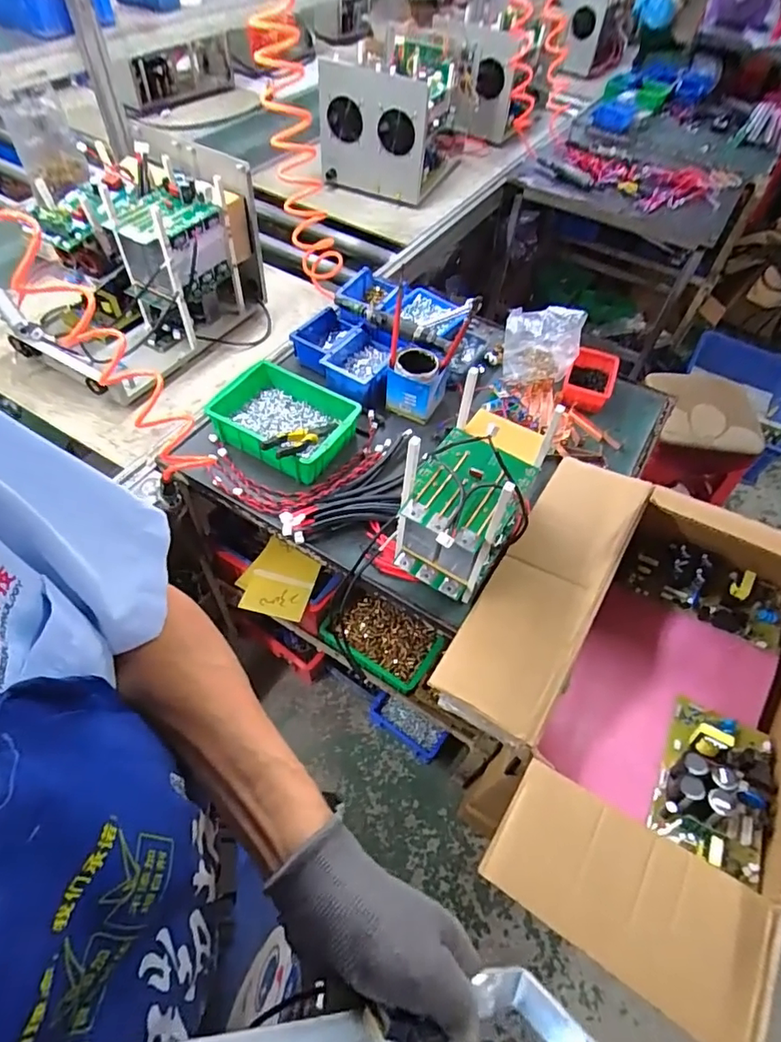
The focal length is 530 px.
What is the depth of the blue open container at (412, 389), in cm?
107.6
